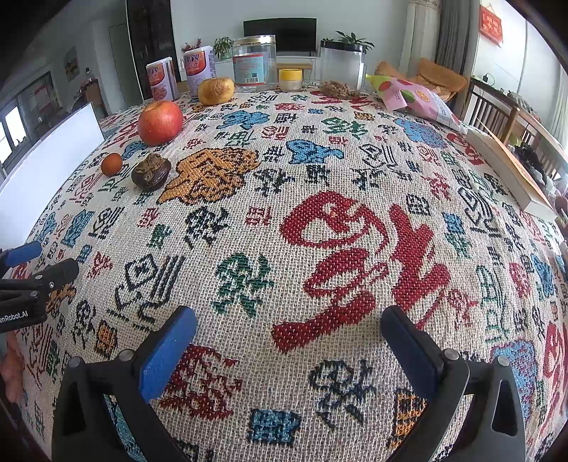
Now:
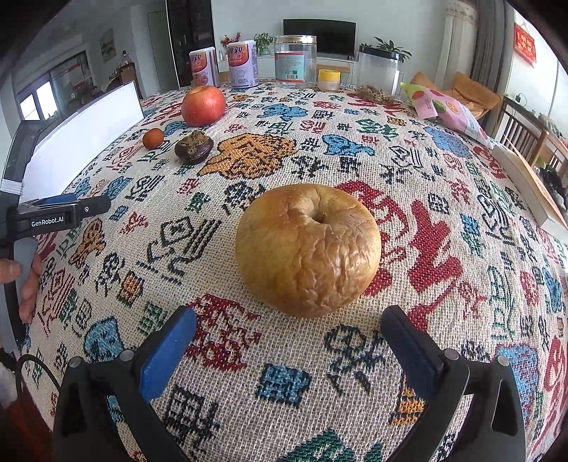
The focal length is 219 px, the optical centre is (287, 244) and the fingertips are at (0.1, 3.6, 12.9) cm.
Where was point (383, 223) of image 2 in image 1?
[360, 238]
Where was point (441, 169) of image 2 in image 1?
[417, 164]
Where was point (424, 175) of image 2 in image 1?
[400, 175]
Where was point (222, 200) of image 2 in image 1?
[184, 231]
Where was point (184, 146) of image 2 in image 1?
[140, 172]
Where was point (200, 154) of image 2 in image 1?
[158, 179]
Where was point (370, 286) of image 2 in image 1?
[352, 313]
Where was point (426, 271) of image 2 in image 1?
[411, 285]
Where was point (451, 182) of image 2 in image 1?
[429, 178]
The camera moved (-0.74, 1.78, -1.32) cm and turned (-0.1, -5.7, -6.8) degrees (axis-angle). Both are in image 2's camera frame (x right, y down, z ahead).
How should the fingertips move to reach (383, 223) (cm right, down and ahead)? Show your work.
Same point in image 1: (360, 238)
Lens distortion: small
With the camera's turn undone = (360, 238) rotated by (0.1, 5.7, 6.8) degrees = (385, 248)
Parallax in y = 248 - 223 = 25 px
Pixels from centre = 248 - 244 = 4 px
Depth = (focal length * move down - pixels from centre * move ahead) / parallax = (219 * 1.78 - 4 * (-1.32)) / 25 = (389.82 - (-5.28)) / 25 = 395.1 / 25 = 15.8 cm
Right of the camera: about 7.5 cm
Down from the camera: about -1.6 cm
Offset = (right, down, depth) - fingertips = (7.5, -1.6, 15.8) - (0.1, 3.6, 12.9) = (7.4, -5.2, 2.9) cm
Would closing now pinch that exact spot? no
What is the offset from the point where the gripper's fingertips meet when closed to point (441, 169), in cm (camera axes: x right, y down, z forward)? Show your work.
Same point in image 1: (417, 164)
Lens distortion: too large to triangulate
Depth: about 20.2 cm
Right of the camera: about 18.4 cm
Down from the camera: about -9.0 cm
Offset = (right, down, depth) - fingertips = (18.4, -9.0, 20.2) - (0.1, 3.6, 12.9) = (18.3, -12.6, 7.3) cm
Would closing now pinch that exact spot? no
